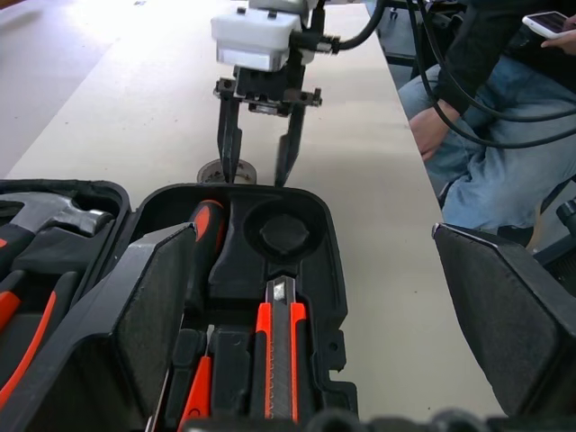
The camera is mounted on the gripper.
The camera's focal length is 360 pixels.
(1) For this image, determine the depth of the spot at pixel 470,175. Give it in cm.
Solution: 100.6 centimetres
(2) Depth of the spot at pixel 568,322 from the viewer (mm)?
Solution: 59 millimetres
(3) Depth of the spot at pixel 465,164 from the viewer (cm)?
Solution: 101.7 centimetres
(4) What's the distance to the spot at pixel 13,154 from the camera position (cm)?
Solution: 33.3 centimetres
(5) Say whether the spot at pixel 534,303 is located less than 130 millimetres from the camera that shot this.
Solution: yes
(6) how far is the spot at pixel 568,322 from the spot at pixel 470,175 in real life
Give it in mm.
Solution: 1070 millimetres
